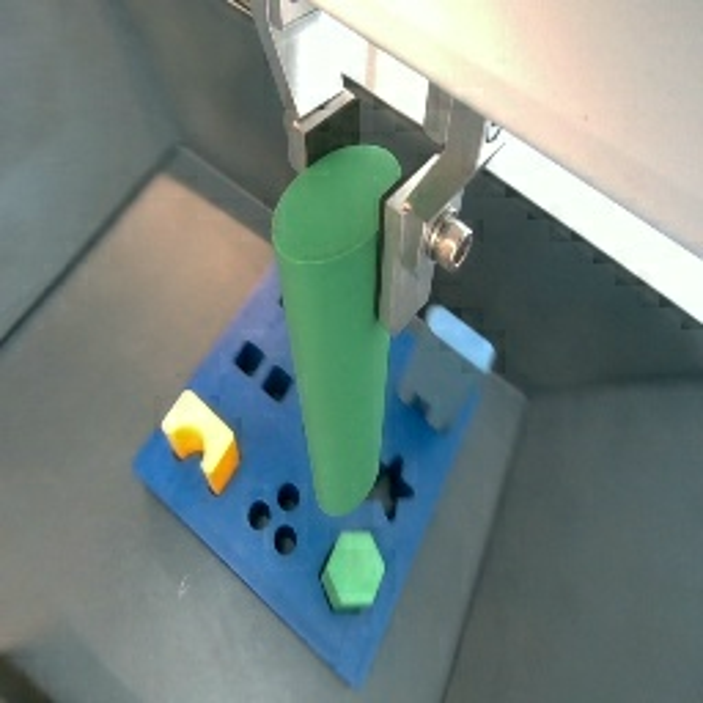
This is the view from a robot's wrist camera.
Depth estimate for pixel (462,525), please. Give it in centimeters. Roughly 42.4 centimeters.
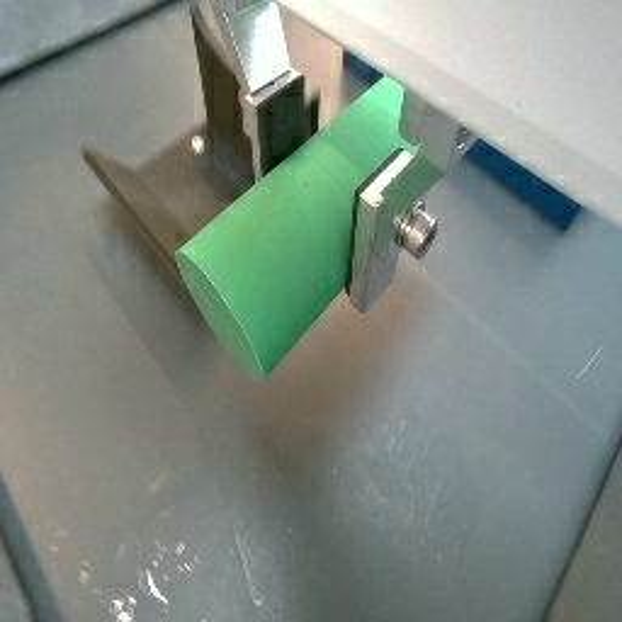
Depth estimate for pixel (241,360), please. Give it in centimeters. Roughly 12.4 centimeters.
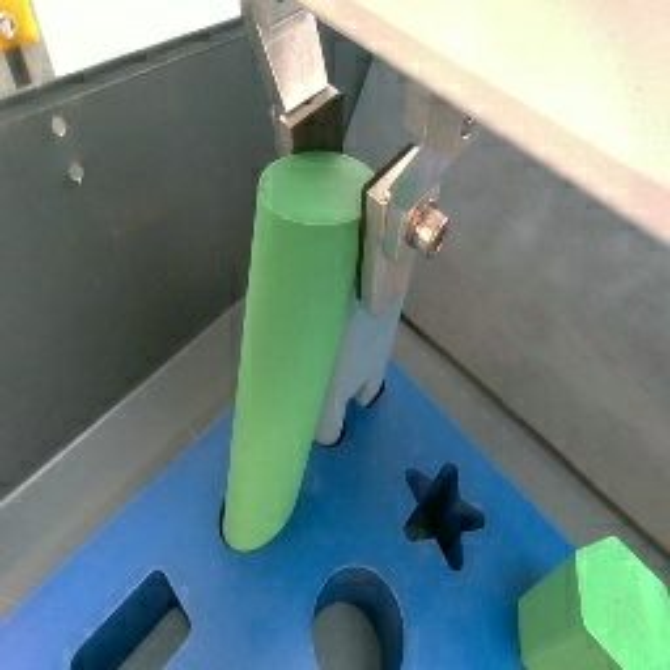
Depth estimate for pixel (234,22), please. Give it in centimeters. Roughly 26.7 centimeters.
